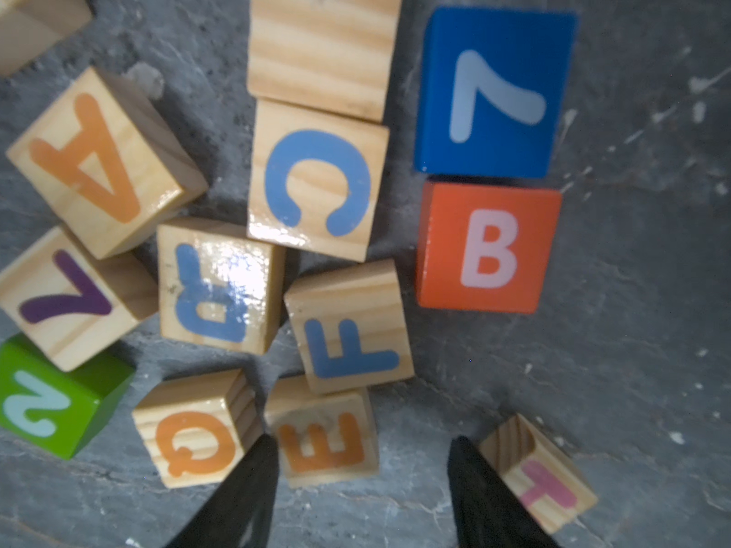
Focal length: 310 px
Operator: Where along the depth axis is the block at <105, 159>, counting from the camera?
Robot: 71mm or so.
Operator: What's the camera's distance to the point at <394, 77>?
Robot: It's roughly 77mm from the lens.
Operator: Give the depth of the point at <34, 46> relative to the camera.
Robot: Around 74mm.
Operator: Range to the point at <516, 446>?
Robot: Looks like 97mm.
Operator: what is distance of the point at <443, 400> to the camera
Robot: 104mm from the camera.
Operator: Which is further into the scene, the point at <174, 370> or the point at <169, 39>?
Robot: My answer is the point at <174, 370>.
Operator: For the log: distance between the point at <34, 46> and the block at <105, 159>?
Robot: Somewhere around 33mm.
